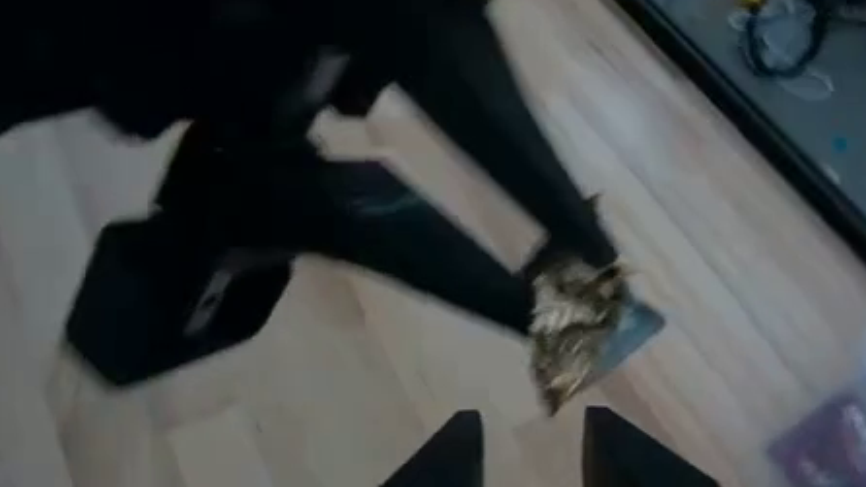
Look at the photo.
The overall length of the small gold foil-wrapped candy @ (581,290) works out to 0.03m.
